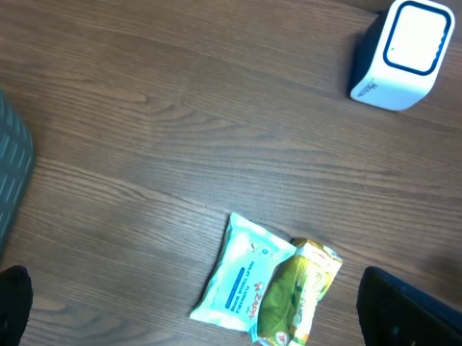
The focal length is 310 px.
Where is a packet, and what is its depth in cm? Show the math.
Location: (253, 251)
Edge pixels: (225, 326), (264, 228)
Size in the image = sqrt((264 - 225)^2 + (326 - 228)^2) = 105 px
Real size ≈ 12.3 cm
Depth = focal length * real size / size in the image = 310 * 12.3 / 105 = 36.3 cm
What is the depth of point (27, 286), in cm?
9.3
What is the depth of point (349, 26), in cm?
48.6
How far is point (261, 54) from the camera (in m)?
0.46
